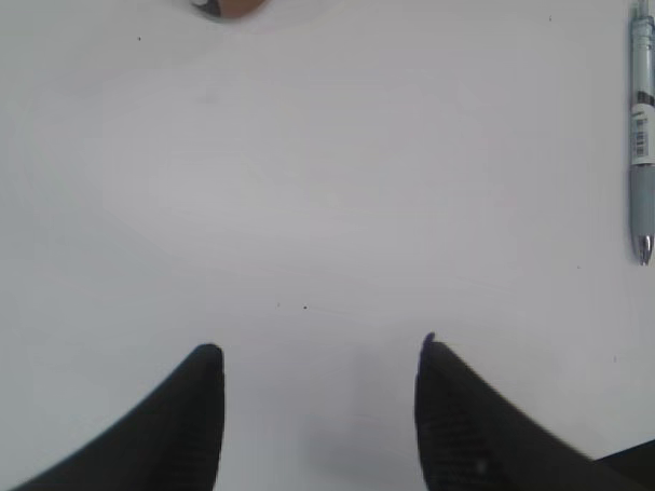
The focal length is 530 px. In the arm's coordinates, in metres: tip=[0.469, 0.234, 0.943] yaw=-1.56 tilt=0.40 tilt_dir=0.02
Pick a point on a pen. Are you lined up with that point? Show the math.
Pen: at (641, 175)
Spot straight below the gripper: (316, 307)
Error right in the image ≈ 0.179 m
Error up in the image ≈ 0.076 m
Image right, in the arm's axes = (cos(yaw), sin(yaw)) = (cos(-1.56), sin(-1.56)) = (0.011, -1.000)
Image up, in the arm's axes = (-sin(yaw), cos(yaw)) = (1.000, 0.011)
Move = error right × image right + error up × image up = 0.179 × (0.011, -1.000) + 0.076 × (1.000, 0.011) = (0.078, -0.178) m
Goal = tip + move = (0.469, 0.234) + (0.078, -0.178) = (0.547, 0.056) m
Length of the move = √(0.078² + (-0.178)²) = 0.194 m
Lined up (within 0.02 m)? 0.194 ≥ 0.02, so no
